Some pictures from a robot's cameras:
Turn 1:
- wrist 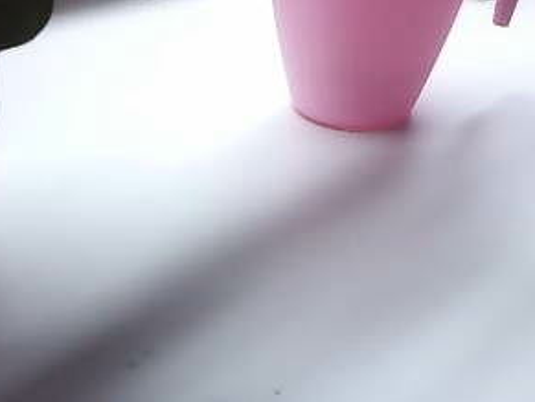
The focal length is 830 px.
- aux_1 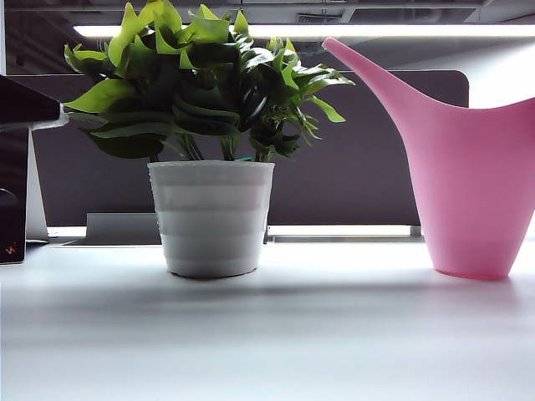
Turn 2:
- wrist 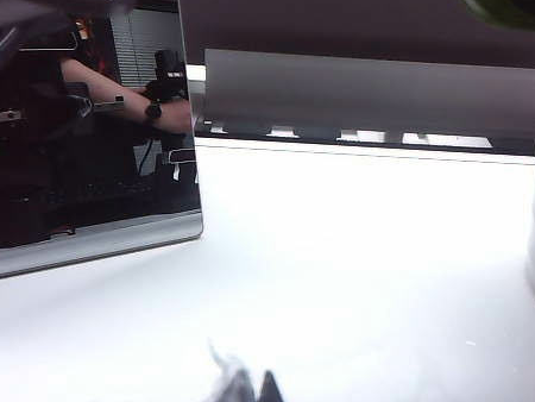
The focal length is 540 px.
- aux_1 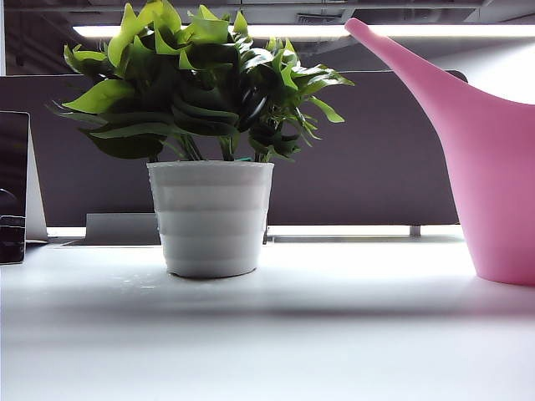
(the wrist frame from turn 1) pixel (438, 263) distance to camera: 400 millimeters
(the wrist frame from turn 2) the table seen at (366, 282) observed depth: 344 millimeters
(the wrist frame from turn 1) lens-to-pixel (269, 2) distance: 712 millimeters
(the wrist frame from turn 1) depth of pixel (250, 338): 347 millimeters
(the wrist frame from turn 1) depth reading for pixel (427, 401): 322 millimeters
